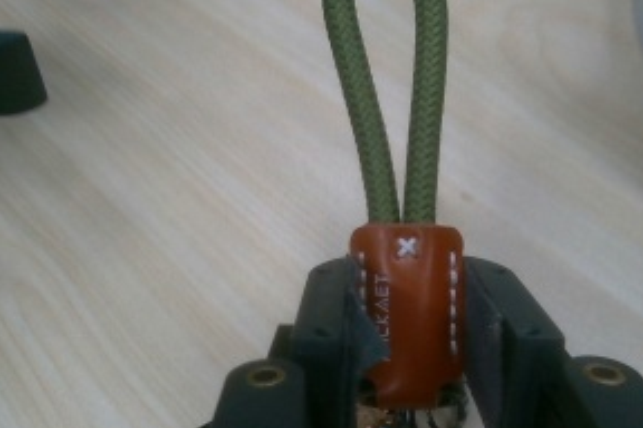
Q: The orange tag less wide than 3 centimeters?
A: Yes
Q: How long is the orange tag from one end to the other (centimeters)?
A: 3.3 centimeters
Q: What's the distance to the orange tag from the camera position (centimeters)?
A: 8.4 centimeters
